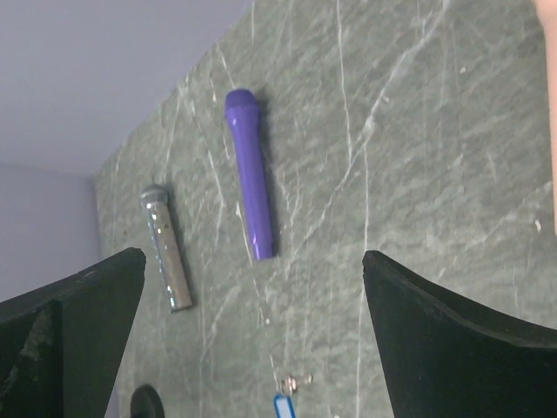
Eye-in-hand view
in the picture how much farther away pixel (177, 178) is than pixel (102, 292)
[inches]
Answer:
22
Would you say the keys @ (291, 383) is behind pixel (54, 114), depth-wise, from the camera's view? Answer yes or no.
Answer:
No
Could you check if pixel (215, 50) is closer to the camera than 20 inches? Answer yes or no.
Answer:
No
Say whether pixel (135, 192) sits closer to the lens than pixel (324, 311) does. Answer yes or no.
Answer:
No
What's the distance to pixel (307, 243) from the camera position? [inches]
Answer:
18
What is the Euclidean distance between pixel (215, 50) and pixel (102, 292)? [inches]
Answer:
23
